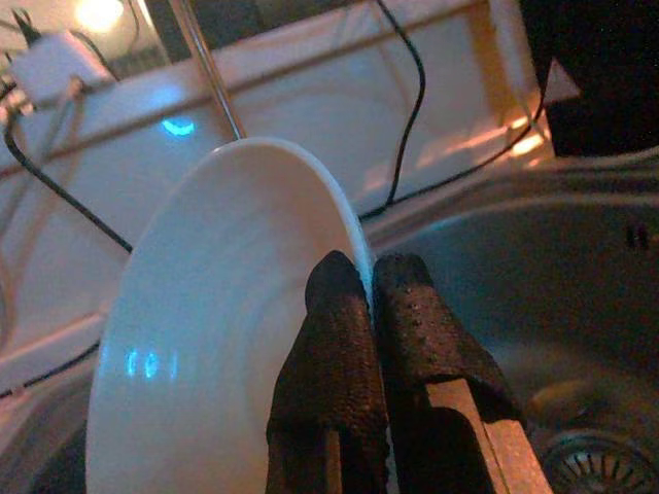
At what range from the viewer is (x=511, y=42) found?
44.4 cm

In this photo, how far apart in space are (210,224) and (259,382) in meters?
0.07

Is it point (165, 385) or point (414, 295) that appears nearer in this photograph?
point (414, 295)

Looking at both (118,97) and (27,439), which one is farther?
(118,97)

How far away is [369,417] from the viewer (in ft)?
0.19

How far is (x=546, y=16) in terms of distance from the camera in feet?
1.25

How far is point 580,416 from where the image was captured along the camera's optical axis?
382mm

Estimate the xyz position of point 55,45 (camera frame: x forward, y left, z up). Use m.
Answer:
(0.357, 0.240, 0.173)

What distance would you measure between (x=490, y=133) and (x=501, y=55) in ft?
0.38

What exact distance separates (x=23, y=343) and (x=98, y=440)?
33.1 cm

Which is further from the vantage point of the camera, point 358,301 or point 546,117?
point 546,117

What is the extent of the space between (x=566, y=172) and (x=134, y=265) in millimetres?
394

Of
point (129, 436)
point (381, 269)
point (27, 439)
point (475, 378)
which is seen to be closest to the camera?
point (475, 378)

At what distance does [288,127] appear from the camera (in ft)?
1.54

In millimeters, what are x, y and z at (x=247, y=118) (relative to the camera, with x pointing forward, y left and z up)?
(448, 93, 138)

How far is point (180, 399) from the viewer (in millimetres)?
184

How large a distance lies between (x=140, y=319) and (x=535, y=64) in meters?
0.43

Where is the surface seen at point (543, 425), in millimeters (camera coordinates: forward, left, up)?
(391, -198, -170)

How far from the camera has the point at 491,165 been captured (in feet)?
1.77

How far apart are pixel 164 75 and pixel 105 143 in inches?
3.40

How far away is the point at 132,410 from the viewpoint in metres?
0.18

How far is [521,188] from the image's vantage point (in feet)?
1.39

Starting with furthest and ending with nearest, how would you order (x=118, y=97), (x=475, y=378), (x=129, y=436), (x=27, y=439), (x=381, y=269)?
(x=118, y=97) > (x=27, y=439) > (x=129, y=436) > (x=381, y=269) > (x=475, y=378)
